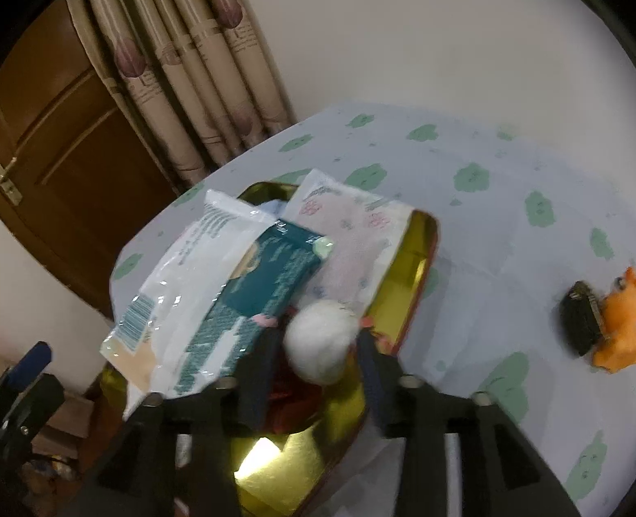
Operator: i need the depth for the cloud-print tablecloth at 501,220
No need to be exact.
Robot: 0.20 meters.
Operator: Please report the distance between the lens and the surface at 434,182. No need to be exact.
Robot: 0.25 meters.
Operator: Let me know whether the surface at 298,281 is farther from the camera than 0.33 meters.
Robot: No.
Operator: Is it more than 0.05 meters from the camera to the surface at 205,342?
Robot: Yes.
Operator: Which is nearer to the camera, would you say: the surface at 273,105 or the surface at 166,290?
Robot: The surface at 166,290.
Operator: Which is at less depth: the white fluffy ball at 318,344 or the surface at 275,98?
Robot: The white fluffy ball at 318,344.
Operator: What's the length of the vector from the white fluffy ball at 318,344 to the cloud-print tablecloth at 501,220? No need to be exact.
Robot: 0.22 meters.
